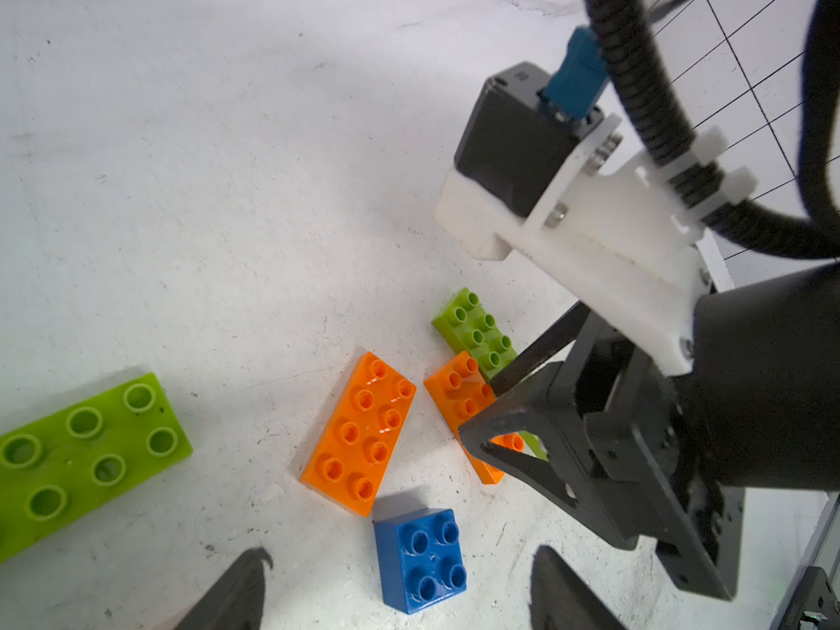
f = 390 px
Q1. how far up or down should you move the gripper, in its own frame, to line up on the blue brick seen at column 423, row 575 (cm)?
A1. Go 5.9cm down.

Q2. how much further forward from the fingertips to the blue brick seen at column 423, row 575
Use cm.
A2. About 3.6cm.

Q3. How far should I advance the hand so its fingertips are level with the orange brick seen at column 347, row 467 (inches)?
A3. Something like 2.4in.

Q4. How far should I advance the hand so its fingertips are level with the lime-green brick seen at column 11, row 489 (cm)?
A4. Approximately 1.8cm.

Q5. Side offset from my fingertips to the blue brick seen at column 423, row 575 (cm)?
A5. It's 1.8cm right.

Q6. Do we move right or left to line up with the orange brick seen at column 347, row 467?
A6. Left!

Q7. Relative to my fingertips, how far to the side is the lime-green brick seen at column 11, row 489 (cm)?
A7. From here, 10.5cm left.

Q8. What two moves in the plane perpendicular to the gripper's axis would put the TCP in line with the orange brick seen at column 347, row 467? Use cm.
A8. Go 1.2cm left and 3.0cm down.

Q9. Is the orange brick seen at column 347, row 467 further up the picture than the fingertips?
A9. Yes.

